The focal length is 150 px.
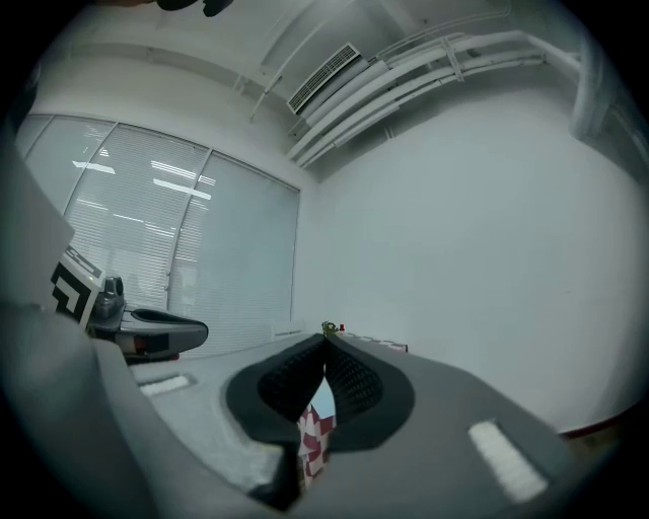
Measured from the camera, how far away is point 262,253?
4.556 ft

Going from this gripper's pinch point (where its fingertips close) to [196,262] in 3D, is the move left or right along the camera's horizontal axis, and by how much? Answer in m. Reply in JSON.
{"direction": "left", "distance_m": 1.005}

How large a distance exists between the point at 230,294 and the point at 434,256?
61.62 inches

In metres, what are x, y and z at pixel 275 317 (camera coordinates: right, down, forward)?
(-0.479, 0.564, 1.371)

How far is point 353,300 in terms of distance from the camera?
50.94 inches

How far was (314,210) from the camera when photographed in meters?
1.933

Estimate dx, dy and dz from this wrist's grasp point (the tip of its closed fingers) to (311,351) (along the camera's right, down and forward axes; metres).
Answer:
(-0.002, 0.010, -0.012)

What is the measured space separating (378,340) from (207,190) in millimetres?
1902

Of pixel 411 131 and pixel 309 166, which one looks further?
pixel 309 166

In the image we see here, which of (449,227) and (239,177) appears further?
(239,177)

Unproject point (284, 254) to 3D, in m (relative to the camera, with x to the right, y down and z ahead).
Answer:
(-0.424, -0.043, 1.551)

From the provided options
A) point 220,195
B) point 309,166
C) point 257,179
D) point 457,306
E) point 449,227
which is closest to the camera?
point 457,306

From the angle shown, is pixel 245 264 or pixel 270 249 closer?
pixel 245 264

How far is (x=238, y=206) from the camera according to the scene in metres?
1.281

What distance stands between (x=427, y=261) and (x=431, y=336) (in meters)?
0.491

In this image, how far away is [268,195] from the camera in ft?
4.950

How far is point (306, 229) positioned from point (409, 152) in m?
1.338

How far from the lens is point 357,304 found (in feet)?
4.115

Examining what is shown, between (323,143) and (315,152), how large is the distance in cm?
16.5

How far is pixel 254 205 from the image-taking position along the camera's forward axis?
54.71 inches

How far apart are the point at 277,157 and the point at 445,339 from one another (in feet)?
7.790

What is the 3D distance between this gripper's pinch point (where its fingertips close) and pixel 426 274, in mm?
1050

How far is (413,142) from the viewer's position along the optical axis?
108.8cm

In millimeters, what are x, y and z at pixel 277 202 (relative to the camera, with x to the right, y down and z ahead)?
(-527, -625, 1577)

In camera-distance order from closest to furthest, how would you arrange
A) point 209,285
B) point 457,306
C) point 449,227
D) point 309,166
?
point 457,306, point 449,227, point 209,285, point 309,166

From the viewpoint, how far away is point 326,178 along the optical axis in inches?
76.90

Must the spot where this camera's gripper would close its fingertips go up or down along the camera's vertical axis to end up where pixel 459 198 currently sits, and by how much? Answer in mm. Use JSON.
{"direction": "up", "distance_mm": 465}
